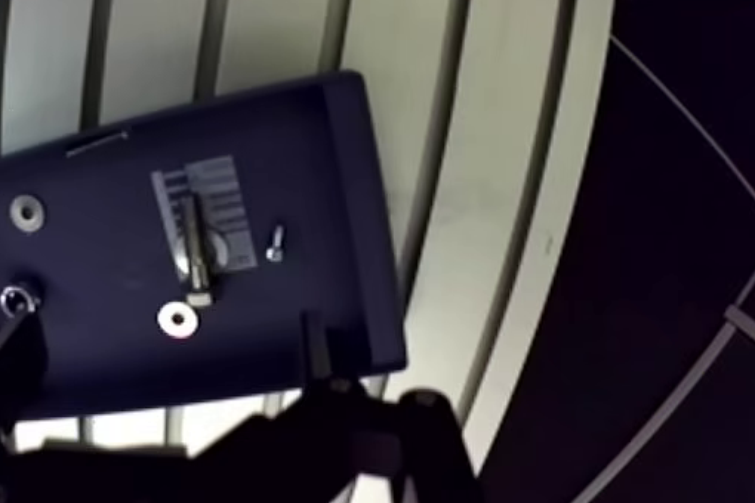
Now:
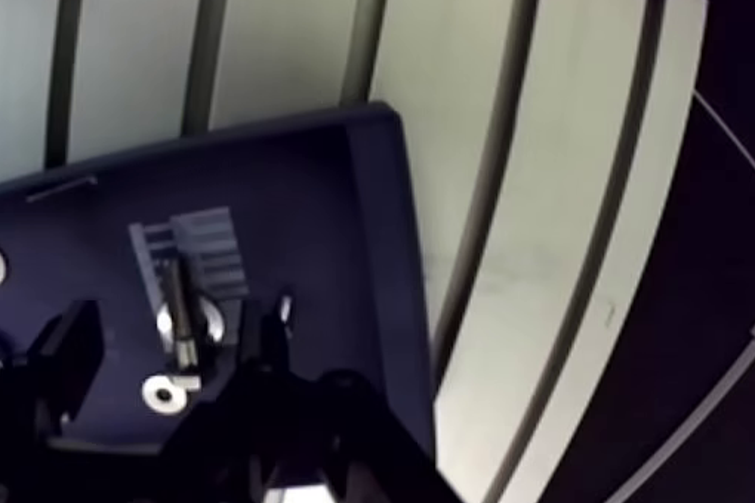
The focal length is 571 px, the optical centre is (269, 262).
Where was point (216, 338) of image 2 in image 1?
[222, 265]
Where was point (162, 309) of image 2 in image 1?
[177, 242]
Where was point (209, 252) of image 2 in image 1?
[216, 192]
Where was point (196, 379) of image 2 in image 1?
[206, 296]
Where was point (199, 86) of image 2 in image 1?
[206, 63]
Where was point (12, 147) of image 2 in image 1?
[51, 115]
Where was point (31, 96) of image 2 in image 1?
[69, 73]
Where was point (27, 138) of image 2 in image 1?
[65, 106]
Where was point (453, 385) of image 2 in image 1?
[419, 305]
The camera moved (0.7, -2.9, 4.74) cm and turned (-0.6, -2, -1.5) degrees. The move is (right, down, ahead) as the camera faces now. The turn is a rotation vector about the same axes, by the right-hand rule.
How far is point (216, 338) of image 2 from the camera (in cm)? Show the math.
Same point in image 1: (222, 265)
Lens distortion: small
Corrected for the turn = (222, 265) rotated by (0.6, 2, 1.5) degrees = (242, 258)
Disparity in y = 258 − 338 = -80 px
Pixels from centre = 258 − 262 = -4 px
Depth = (focal length × move down − pixels from centre × move ahead) ÷ disparity = (571 × (-2.9) − (-4) × 4.74) ÷ (-80) = (-1655.9 − (-18.96)) ÷ (-80) = -1636.94 ÷ (-80) = 20.5 cm
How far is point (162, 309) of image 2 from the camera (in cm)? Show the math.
Same point in image 1: (177, 242)
Lens distortion: small
Corrected for the turn = (177, 242) rotated by (0.6, 2, 1.5) degrees = (198, 234)
Disparity in y = 234 − 309 = -75 px
Pixels from centre = 234 − 262 = -28 px
Depth = (focal length × move down − pixels from centre × move ahead) ÷ disparity = (571 × (-2.9) − (-28) × 4.74) ÷ (-75) = (-1655.9 − (-132.72)) ÷ (-75) = -1523.18 ÷ (-75) = 20.3 cm
